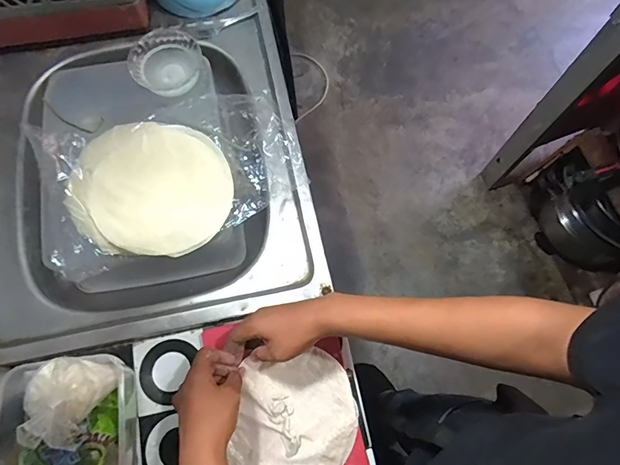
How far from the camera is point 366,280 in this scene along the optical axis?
4.746ft

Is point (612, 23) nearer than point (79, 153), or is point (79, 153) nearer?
point (79, 153)

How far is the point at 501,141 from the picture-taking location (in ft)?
5.490

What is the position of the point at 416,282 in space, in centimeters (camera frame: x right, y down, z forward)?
(37.6, 17.6, 145.3)

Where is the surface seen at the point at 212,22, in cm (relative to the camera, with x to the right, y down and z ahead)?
(-17.7, -38.5, 74.9)

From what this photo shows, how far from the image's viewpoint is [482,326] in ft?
1.272

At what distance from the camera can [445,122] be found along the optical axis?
5.528ft

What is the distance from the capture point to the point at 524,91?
1.761 metres

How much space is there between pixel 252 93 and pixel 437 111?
120.6 cm

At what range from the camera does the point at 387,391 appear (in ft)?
4.193

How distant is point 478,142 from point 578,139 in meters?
0.436

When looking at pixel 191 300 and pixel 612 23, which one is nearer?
pixel 191 300

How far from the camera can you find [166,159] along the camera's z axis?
60.2 cm

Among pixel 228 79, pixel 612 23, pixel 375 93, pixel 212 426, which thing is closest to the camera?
pixel 212 426

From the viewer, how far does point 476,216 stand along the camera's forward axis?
1.544 metres

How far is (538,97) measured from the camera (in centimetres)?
173.5

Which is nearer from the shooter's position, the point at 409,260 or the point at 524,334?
the point at 524,334

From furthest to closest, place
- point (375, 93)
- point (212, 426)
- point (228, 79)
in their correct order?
1. point (375, 93)
2. point (228, 79)
3. point (212, 426)

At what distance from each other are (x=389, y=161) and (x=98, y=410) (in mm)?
1337

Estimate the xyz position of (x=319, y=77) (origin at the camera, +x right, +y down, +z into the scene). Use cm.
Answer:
(3.9, -65.3, 172.1)

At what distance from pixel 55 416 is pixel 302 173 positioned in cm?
43.9

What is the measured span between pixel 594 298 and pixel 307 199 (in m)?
1.334

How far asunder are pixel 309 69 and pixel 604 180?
3.751ft
